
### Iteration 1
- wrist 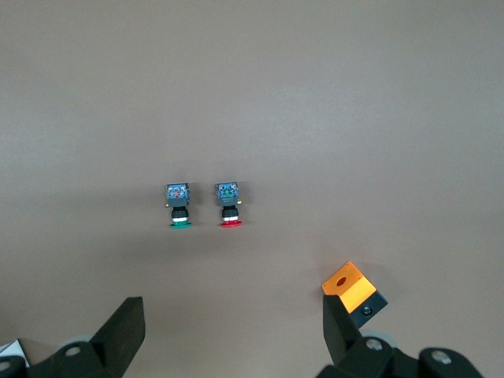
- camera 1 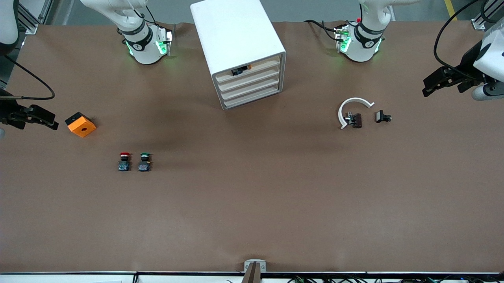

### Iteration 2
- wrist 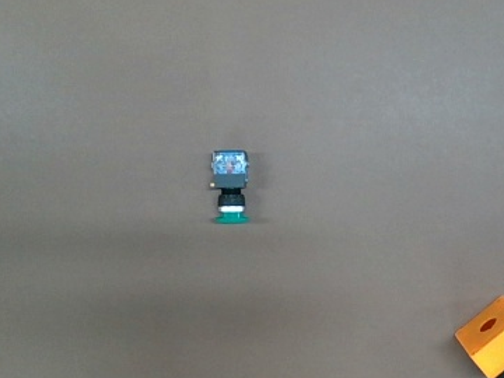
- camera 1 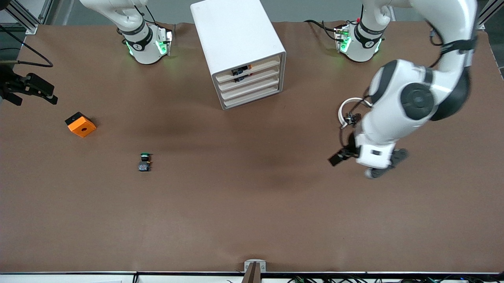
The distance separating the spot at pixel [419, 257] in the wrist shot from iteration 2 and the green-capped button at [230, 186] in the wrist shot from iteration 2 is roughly 0.224 m.
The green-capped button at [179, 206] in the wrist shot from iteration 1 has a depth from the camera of 0.526 m.
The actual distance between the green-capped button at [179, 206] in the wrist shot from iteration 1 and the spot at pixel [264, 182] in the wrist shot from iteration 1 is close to 0.155 m.
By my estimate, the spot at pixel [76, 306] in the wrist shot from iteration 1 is 0.578 m from the camera.
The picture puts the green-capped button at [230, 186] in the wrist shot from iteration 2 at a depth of 0.586 m.
